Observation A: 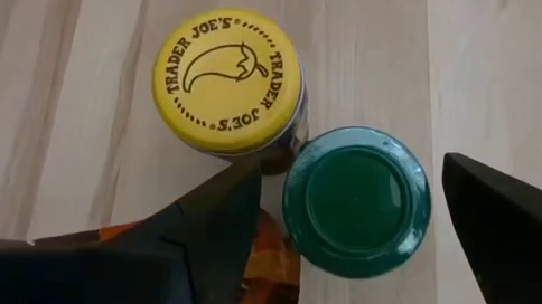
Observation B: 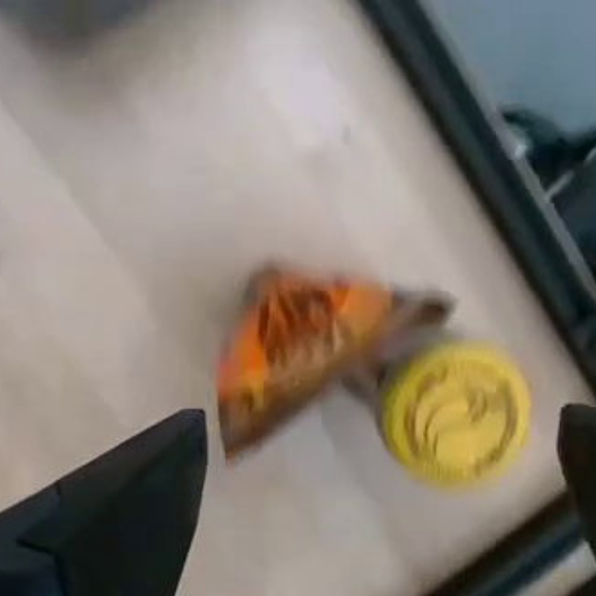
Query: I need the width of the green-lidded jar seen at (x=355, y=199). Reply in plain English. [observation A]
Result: 4.4cm or so.
